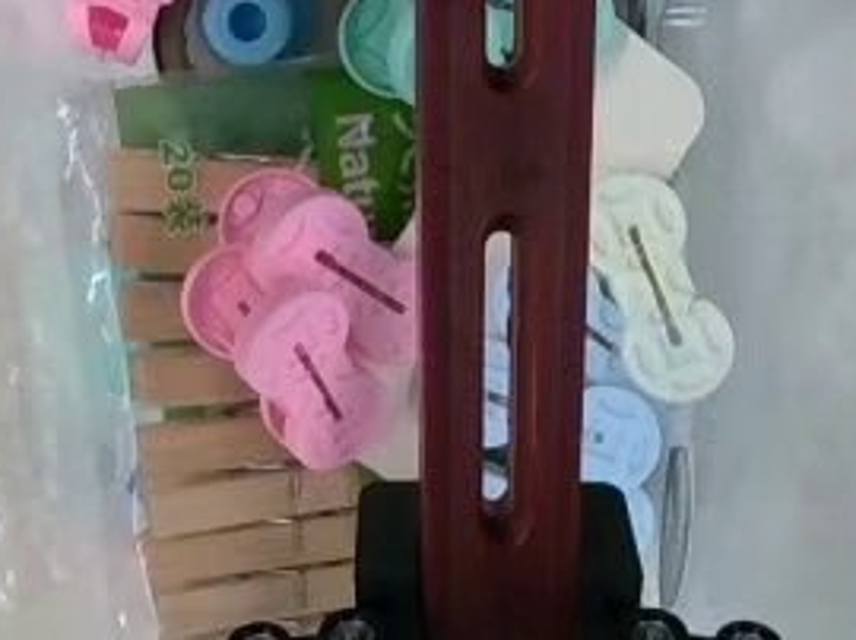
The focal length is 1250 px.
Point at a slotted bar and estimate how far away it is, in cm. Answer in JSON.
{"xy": [508, 109], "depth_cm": 14.4}
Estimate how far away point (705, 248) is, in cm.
30.5
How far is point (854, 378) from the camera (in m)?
0.303
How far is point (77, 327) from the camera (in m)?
0.305
